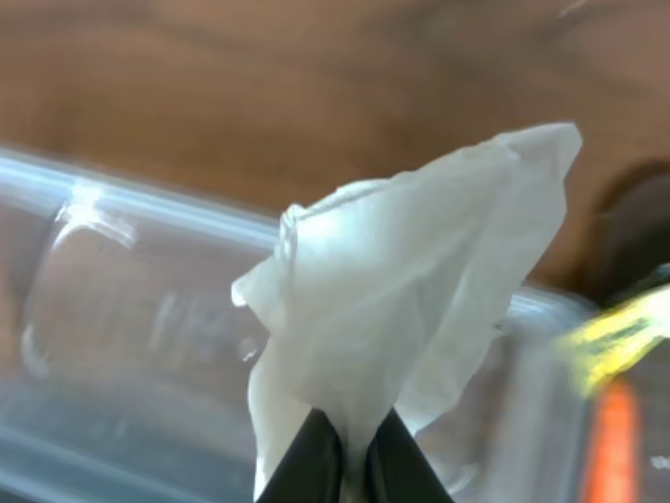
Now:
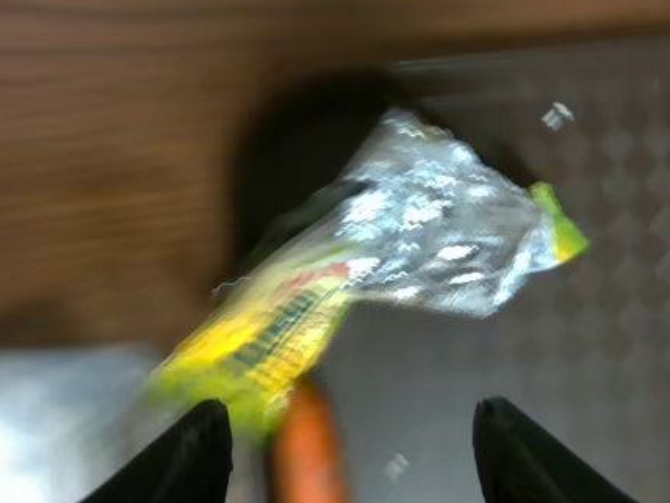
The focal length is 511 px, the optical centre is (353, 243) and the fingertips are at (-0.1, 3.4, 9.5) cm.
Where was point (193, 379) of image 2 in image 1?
[568, 350]
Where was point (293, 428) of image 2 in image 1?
[606, 406]
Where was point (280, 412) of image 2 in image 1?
[598, 392]
